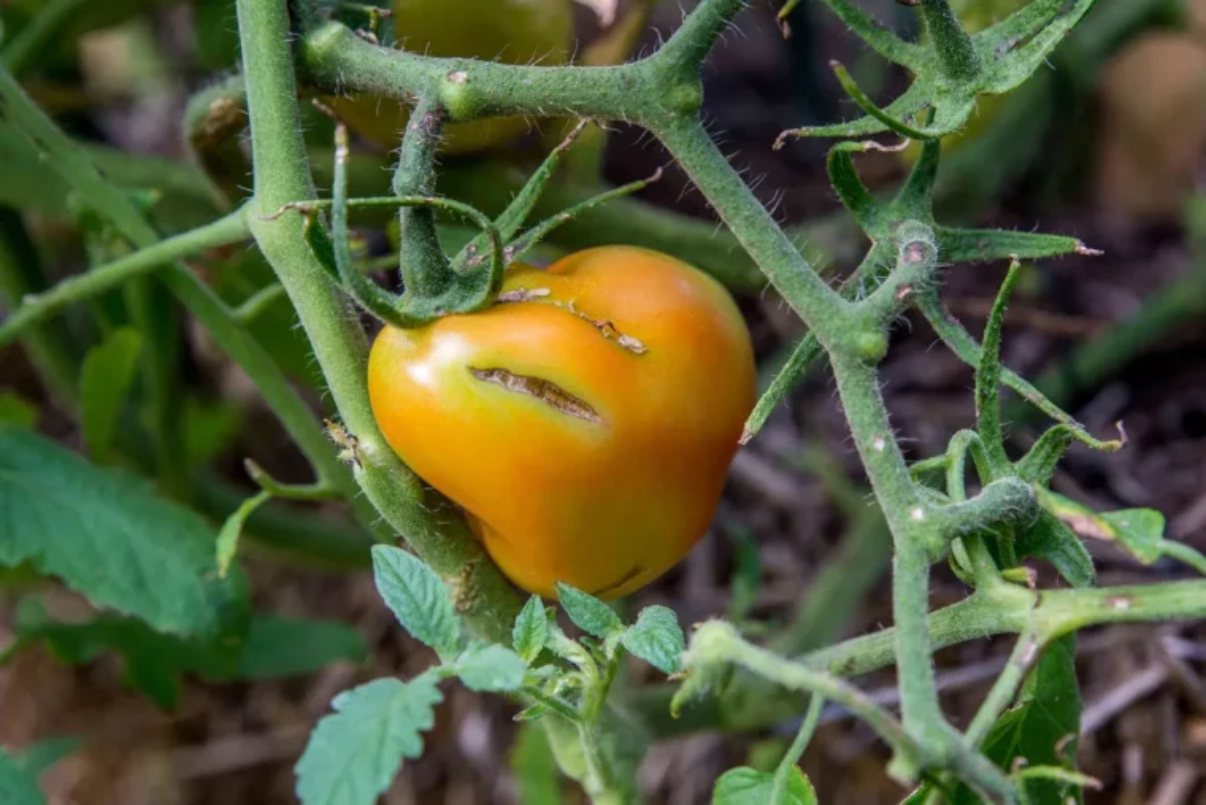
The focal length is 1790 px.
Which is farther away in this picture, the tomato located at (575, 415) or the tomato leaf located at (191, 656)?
the tomato leaf
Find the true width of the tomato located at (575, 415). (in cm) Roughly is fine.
6 centimetres
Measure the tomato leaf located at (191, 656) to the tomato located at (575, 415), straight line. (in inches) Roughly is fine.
6 inches
